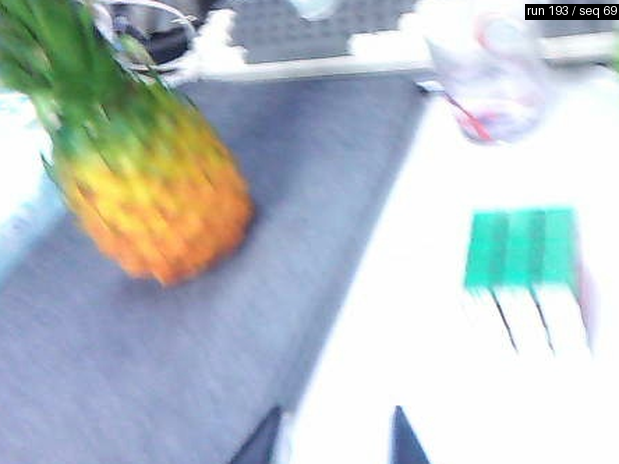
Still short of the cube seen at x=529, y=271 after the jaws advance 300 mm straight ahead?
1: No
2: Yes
1

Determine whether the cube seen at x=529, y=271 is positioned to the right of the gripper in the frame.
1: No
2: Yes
2

